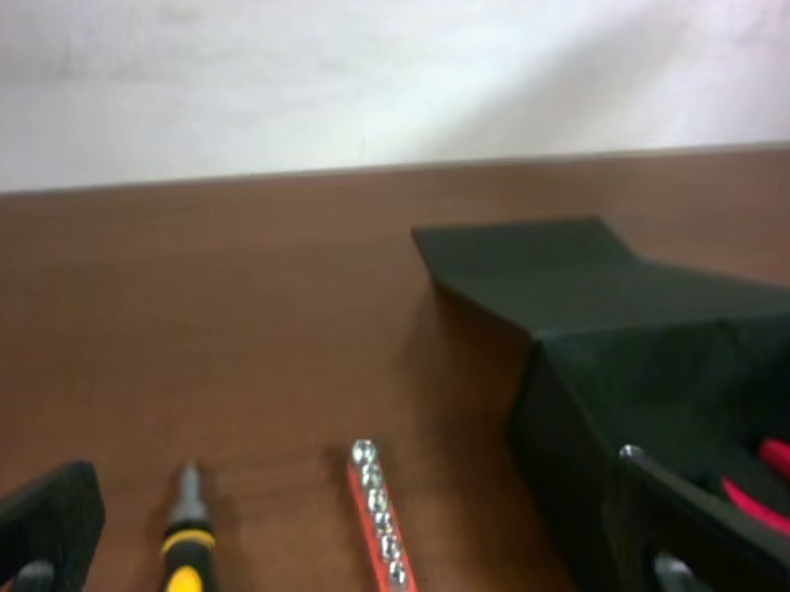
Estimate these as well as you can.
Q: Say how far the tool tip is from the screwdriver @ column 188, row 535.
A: 20.8 centimeters
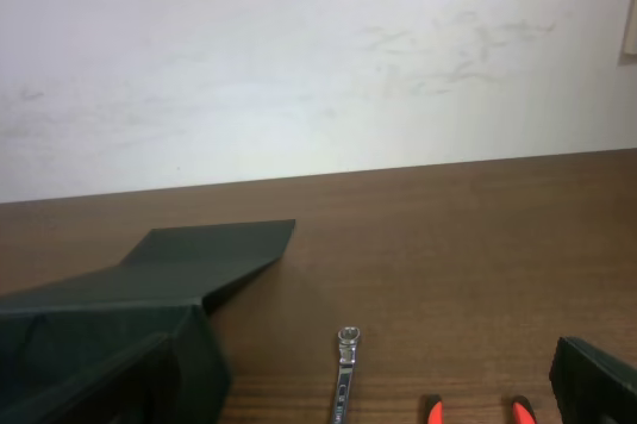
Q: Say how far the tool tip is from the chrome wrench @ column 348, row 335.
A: 23.7 centimeters
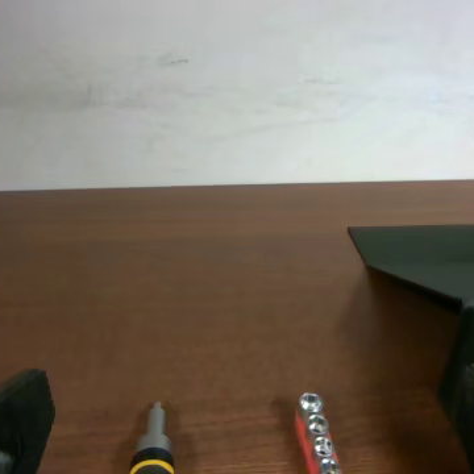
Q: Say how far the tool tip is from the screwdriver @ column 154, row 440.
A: 18.7 centimeters
